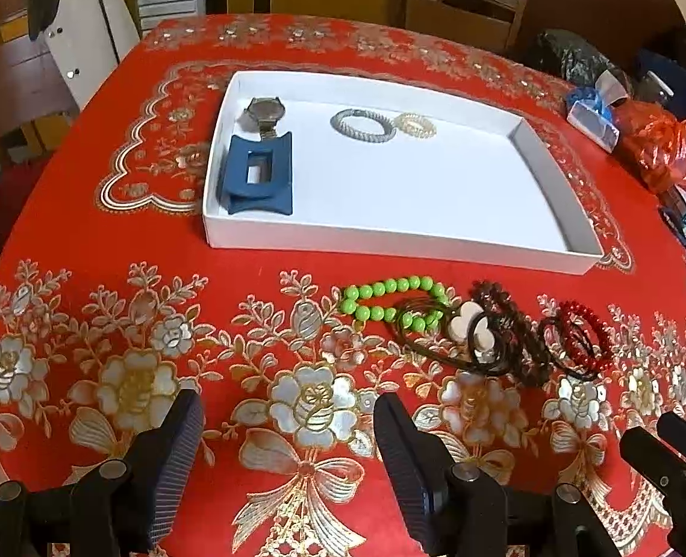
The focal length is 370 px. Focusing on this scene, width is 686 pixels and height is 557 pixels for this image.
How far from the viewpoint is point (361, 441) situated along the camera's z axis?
193 mm

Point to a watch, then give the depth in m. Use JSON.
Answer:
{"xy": [265, 114], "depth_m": 0.304}

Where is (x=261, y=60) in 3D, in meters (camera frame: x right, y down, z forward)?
(-0.095, -0.287, 0.416)

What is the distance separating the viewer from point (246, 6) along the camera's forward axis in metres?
0.873

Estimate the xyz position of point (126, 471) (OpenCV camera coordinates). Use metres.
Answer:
(-0.048, 0.043, 0.065)

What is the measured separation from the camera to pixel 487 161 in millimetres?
365

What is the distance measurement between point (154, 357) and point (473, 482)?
0.612 feet

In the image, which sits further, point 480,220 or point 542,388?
point 480,220

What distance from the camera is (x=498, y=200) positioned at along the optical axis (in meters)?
0.332

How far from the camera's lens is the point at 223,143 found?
278mm

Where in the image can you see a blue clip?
(255,174)

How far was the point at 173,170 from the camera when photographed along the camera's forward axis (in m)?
0.280

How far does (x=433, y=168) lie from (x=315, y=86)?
147 mm

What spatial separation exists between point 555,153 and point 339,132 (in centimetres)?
31.5

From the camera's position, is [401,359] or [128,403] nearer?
[128,403]

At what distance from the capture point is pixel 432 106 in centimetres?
37.9

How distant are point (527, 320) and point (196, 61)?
47.2 centimetres

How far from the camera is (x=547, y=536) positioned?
0.058 metres

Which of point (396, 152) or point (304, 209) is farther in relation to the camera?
point (396, 152)
